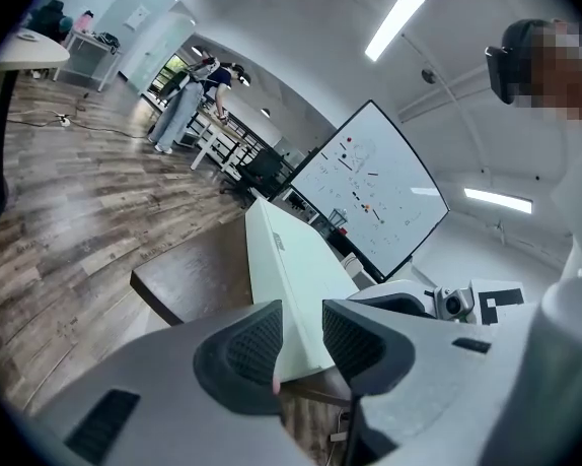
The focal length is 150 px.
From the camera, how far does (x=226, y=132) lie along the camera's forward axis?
6.068ft

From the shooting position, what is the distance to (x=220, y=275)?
6.82 inches

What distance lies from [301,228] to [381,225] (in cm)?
100.5

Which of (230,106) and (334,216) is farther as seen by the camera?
(230,106)

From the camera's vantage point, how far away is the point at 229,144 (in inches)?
115.35

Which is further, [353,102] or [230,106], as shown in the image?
[230,106]

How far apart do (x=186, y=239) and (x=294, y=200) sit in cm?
291.7

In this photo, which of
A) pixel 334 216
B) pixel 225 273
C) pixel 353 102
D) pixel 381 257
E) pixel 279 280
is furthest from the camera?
pixel 353 102

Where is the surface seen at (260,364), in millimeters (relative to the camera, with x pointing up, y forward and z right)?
(-80, 76, -19)

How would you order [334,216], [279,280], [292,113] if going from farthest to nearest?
1. [292,113]
2. [334,216]
3. [279,280]

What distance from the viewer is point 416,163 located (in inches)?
35.66

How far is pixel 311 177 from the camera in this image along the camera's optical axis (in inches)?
40.13

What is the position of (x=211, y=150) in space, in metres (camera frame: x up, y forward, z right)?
(1.756, 2.863, -1.742)

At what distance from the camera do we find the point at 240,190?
254.7 cm

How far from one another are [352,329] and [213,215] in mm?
1742

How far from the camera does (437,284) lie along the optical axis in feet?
7.91

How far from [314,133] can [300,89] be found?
4.044ft

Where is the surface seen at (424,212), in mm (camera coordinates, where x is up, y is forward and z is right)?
(162, 1015, 1116)

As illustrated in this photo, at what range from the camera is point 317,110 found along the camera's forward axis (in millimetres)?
2403

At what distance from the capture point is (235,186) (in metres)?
2.50

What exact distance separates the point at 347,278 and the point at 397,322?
10.83 inches

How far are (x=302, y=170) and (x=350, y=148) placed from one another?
373mm

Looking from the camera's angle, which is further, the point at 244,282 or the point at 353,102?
the point at 353,102
